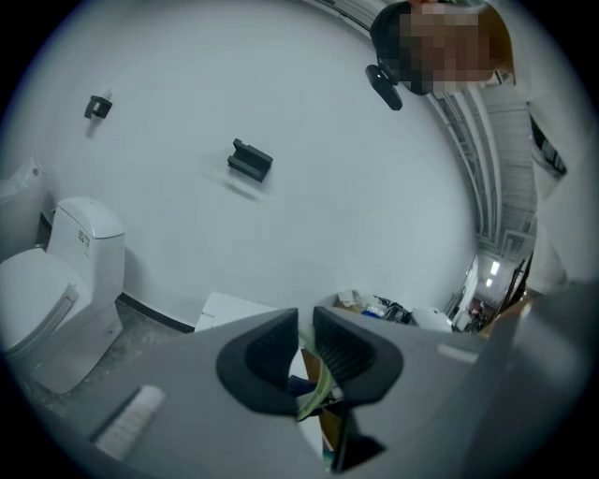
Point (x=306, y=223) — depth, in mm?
701

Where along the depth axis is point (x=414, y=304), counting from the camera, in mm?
1229

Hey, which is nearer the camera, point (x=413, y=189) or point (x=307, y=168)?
point (x=307, y=168)

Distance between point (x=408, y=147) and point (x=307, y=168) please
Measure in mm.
799

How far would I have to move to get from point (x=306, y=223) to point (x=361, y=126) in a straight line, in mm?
645

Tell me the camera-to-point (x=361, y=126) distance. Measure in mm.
641

